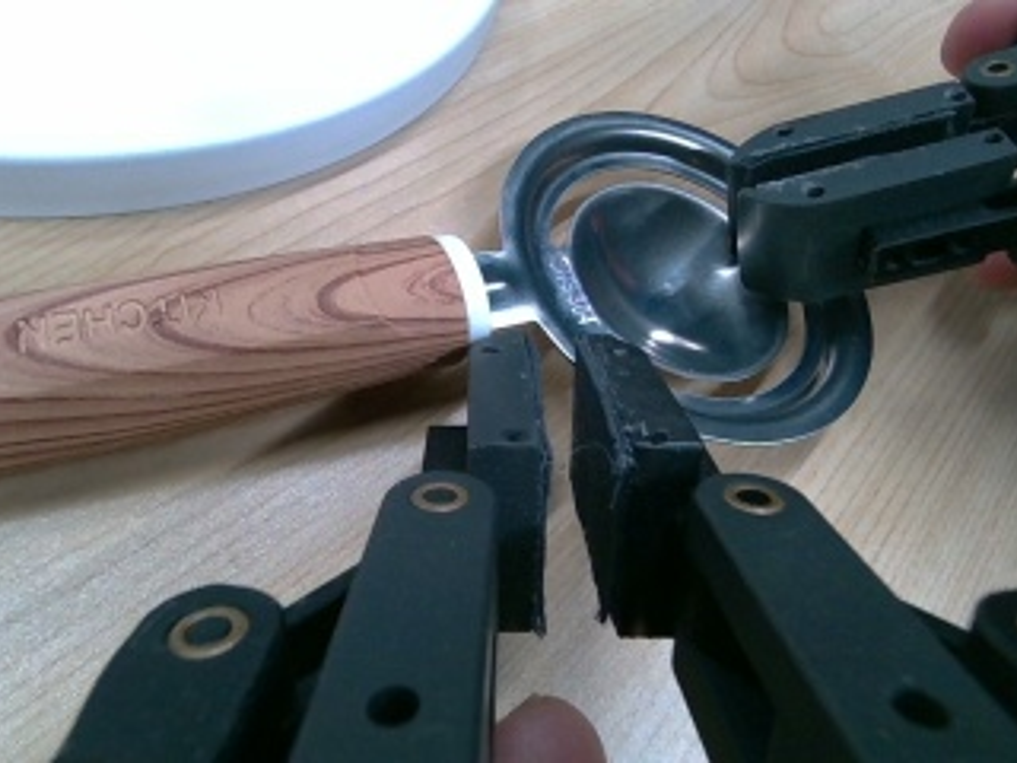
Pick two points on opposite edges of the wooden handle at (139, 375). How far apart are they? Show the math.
True size ~ 1.9 cm
Edges: (122, 285), (150, 432)
Apparent size = sqrt((150 - 122)**2 + (432 - 285)**2) = 150 px
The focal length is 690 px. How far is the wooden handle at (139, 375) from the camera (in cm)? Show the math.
Distance from the camera = focal length * true size / apparent size = 690 * 1.9 / 150 = 8.7 cm
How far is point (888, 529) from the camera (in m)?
0.13
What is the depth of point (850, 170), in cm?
10.3
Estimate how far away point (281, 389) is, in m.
0.09
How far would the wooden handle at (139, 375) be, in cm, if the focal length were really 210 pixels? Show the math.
Distance from the camera = focal length * true size / apparent size = 210 * 1.9 / 150 = 2.7 cm
